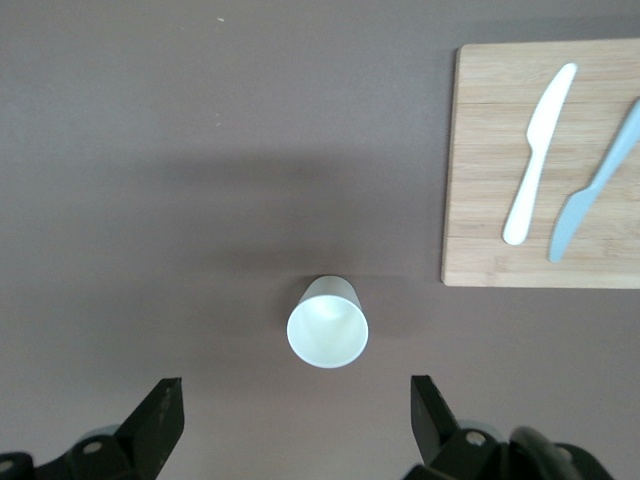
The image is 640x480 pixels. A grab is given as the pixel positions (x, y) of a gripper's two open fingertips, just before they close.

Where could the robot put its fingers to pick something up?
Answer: [[284, 314], [373, 324]]

